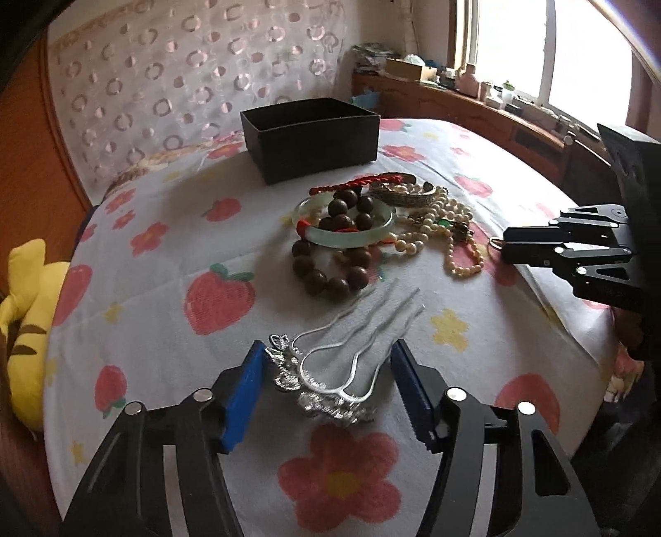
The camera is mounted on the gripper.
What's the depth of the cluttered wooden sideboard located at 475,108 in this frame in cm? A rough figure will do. 100 centimetres
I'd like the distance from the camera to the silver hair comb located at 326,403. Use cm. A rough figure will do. 10 centimetres
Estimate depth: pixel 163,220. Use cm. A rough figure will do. 21 centimetres
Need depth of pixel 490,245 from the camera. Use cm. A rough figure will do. 18 centimetres
